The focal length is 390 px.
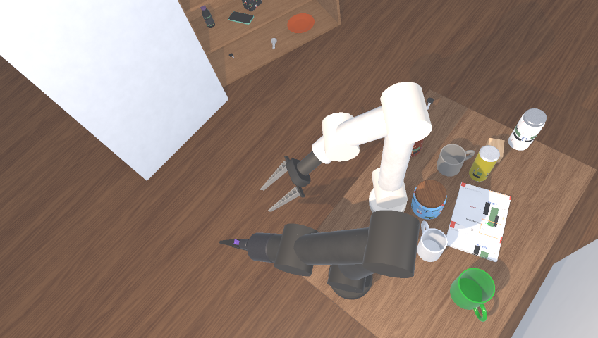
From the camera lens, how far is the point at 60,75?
5.114 ft

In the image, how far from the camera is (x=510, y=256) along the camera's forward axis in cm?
106.0

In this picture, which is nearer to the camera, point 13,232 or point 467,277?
point 467,277

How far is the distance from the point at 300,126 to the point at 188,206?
77.8 centimetres

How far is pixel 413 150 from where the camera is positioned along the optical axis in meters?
1.201

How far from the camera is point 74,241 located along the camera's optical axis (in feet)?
7.063

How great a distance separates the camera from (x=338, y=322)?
174.5 cm

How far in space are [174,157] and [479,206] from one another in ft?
5.712

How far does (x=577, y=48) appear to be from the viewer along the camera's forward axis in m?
2.214

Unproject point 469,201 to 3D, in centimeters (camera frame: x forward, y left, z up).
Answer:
(113.8, -50.0, -9.6)

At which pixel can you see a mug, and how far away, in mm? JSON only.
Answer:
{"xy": [452, 158], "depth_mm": 1216}

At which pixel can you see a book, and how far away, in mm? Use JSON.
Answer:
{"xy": [478, 222], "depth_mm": 1106}

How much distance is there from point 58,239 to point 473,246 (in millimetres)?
2147

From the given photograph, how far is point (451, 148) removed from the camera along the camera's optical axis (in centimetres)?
117.6

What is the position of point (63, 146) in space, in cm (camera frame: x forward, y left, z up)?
(248.4, 150.9, 14.3)

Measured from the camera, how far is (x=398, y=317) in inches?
40.70

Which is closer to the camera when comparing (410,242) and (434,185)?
(410,242)

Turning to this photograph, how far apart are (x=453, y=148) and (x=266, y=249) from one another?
64.6 centimetres

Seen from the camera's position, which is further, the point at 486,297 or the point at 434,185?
the point at 434,185
